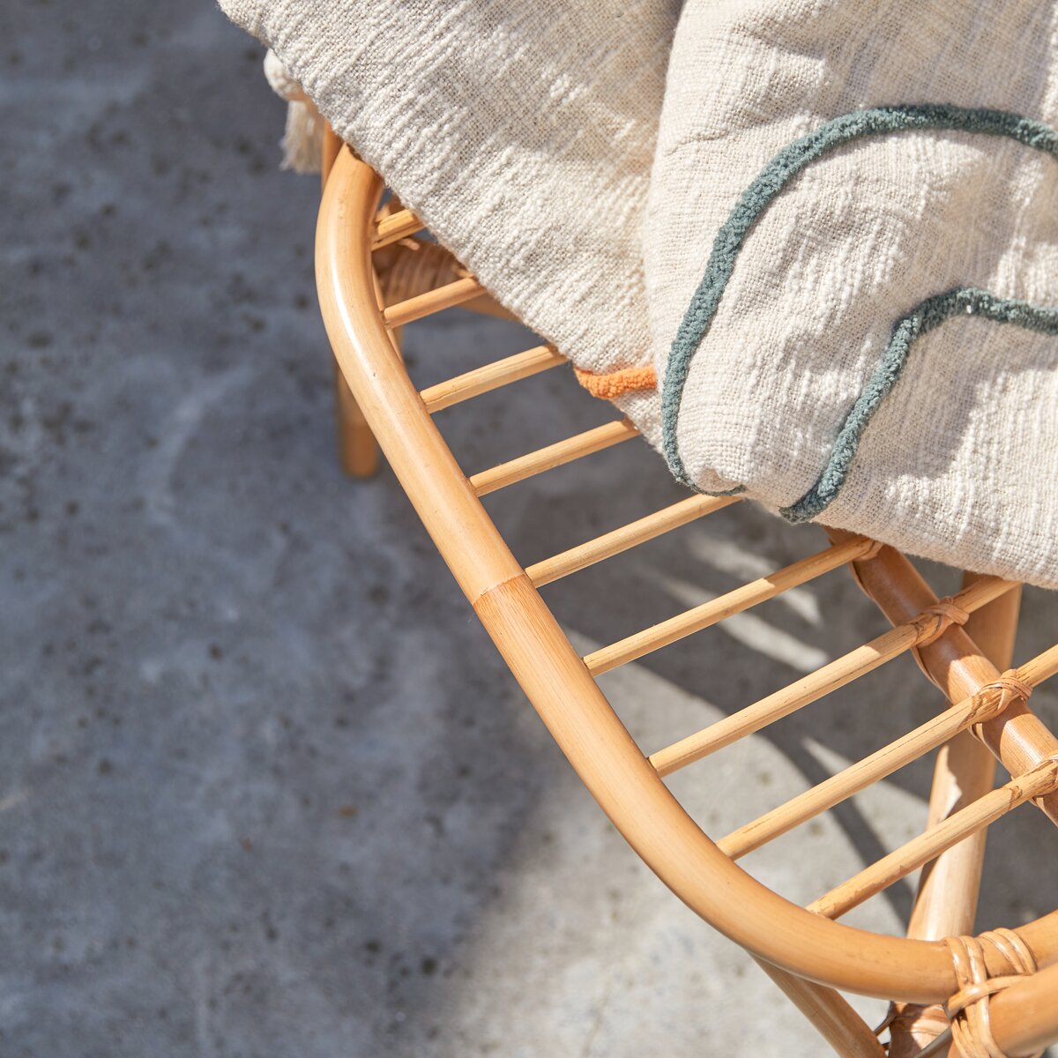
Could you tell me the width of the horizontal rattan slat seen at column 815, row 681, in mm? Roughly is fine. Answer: about 13 millimetres
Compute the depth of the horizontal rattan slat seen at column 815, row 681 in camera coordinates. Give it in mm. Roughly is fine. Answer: about 843 millimetres
